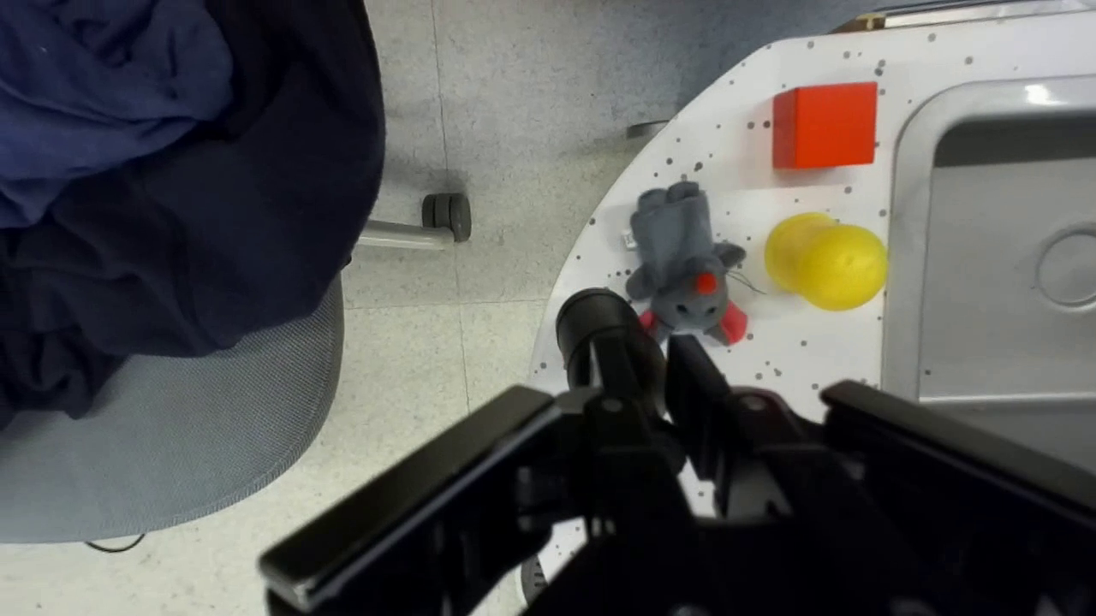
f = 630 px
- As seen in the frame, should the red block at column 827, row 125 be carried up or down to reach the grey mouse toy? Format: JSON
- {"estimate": "down"}
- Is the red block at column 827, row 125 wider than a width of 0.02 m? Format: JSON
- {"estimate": true}
